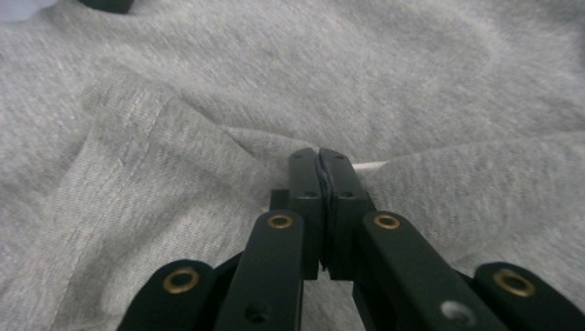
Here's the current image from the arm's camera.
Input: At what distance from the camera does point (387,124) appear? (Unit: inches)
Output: 5.8 inches
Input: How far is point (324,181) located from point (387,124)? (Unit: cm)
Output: 6.9 centimeters
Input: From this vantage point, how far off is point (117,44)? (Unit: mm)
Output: 151 millimeters
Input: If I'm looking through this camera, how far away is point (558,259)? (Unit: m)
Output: 0.112 meters
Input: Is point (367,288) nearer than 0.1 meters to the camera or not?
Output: yes
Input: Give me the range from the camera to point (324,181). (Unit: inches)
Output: 3.7 inches
